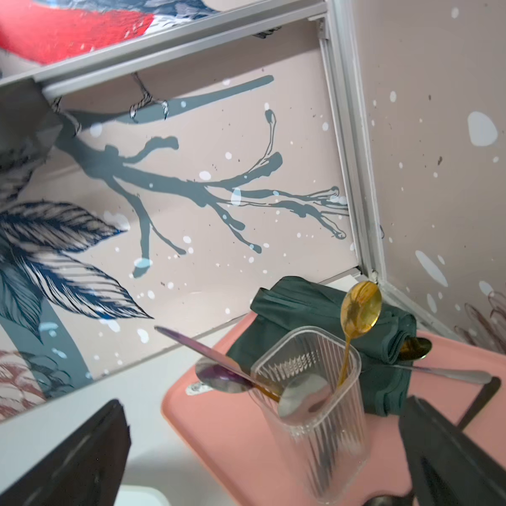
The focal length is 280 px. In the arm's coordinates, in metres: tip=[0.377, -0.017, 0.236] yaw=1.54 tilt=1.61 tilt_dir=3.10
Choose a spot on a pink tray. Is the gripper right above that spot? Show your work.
Pink tray: at (216, 420)
Spot straight below the gripper: below the image
Error right in the image ≈ -0.126 m
Error up in the image ≈ 0.180 m
Image right, in the arm's axes = (cos(yaw), sin(yaw)) = (cos(1.54), sin(1.54)) = (0.031, 1.000)
Image up, in the arm's axes = (-sin(yaw), cos(yaw)) = (-1.000, 0.031)
Move = error right · image right + error up · image up = -0.126 · (0.031, 1.000) + 0.180 · (-1.000, 0.031) = (-0.184, -0.120) m
New position = tip + move = (0.377, -0.017) + (-0.184, -0.120) = (0.193, -0.137) m
Distance to move = √((-0.184)² + (-0.120)²) = 0.220 m
Lined up (within 0.02 m)? 0.220 ≥ 0.02, so no
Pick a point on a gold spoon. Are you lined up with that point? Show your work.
Gold spoon: at (362, 307)
Spot straight below the gripper: below the image
Error right in the image ≈ 0.067 m
Error up in the image ≈ 0.147 m
Image right, in the arm's axes = (cos(yaw), sin(yaw)) = (cos(1.54), sin(1.54)) = (0.031, 1.000)
Image up, in the arm's axes = (-sin(yaw), cos(yaw)) = (-1.000, 0.031)
Move = error right · image right + error up · image up = 0.067 · (0.031, 1.000) + 0.147 · (-1.000, 0.031) = (-0.145, 0.072) m
New position = tip + move = (0.377, -0.017) + (-0.145, 0.072) = (0.232, 0.055) m
Distance to move = √((-0.145)² + 0.072²) = 0.162 m
Lined up (within 0.02 m)? 0.162 ≥ 0.02, so no
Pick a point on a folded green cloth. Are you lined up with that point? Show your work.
Folded green cloth: at (295, 307)
Spot straight below the gripper: below the image
Error right in the image ≈ -0.003 m
Error up in the image ≈ 0.326 m
Image right, in the arm's axes = (cos(yaw), sin(yaw)) = (cos(1.54), sin(1.54)) = (0.031, 1.000)
Image up, in the arm's axes = (-sin(yaw), cos(yaw)) = (-1.000, 0.031)
Move = error right · image right + error up · image up = -0.003 · (0.031, 1.000) + 0.326 · (-1.000, 0.031) = (-0.326, 0.007) m
New position = tip + move = (0.377, -0.017) + (-0.326, 0.007) = (0.051, -0.010) m
Distance to move = √((-0.326)² + 0.007²) = 0.326 m
Lined up (within 0.02 m)? 0.326 ≥ 0.02, so no
